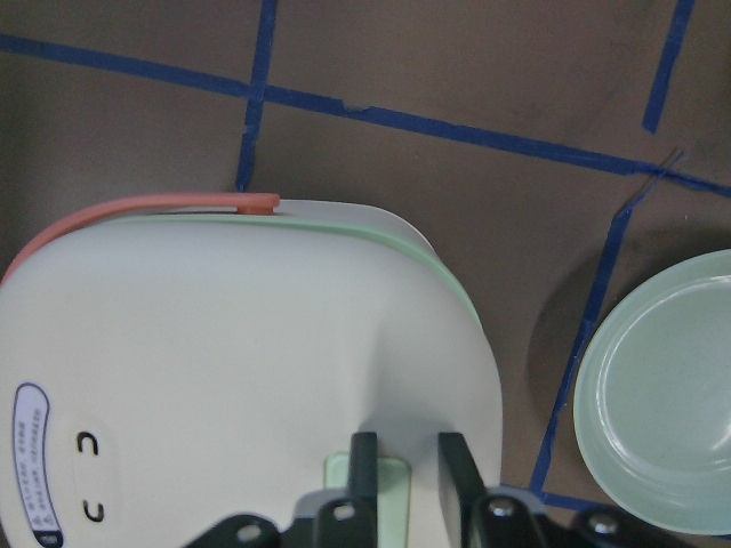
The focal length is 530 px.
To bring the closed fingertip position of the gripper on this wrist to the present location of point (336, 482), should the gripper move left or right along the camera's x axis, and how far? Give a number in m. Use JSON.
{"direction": "left", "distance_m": 0.022}

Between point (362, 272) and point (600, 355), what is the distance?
234 millimetres

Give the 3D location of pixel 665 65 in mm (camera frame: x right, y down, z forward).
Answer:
(177, -124, 318)

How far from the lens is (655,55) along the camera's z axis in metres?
0.317

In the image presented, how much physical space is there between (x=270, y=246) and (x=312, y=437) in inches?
2.52

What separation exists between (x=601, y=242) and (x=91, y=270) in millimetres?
296

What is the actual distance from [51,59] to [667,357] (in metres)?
0.442

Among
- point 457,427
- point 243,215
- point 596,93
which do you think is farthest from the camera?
point 596,93

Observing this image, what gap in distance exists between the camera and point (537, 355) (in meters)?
0.362

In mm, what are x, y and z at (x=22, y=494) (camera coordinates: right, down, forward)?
(-124, 79, 185)

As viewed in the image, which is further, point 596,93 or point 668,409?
point 668,409

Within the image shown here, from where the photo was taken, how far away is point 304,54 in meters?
0.326

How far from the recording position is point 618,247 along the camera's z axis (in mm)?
344

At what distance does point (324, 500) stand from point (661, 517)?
335 millimetres

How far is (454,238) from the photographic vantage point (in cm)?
34.7

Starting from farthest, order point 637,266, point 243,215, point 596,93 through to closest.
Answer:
1. point 637,266
2. point 596,93
3. point 243,215

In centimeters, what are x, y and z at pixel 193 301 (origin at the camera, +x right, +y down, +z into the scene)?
(-5.7, 1.0, 16.8)

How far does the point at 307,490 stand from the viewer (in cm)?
17.5

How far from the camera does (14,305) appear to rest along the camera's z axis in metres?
0.175

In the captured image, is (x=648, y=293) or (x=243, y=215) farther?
(x=648, y=293)

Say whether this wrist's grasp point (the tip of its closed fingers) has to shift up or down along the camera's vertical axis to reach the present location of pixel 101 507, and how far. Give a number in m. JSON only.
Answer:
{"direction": "down", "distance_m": 0.022}

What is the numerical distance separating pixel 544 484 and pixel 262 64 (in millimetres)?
348

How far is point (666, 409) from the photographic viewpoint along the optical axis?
1.173ft

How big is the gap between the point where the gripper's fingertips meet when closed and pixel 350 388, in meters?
0.030

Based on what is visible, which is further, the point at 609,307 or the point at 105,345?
the point at 609,307

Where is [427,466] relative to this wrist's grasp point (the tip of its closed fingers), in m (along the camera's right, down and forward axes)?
(0.007, 0.004, 0.011)

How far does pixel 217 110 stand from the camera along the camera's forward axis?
0.335 metres
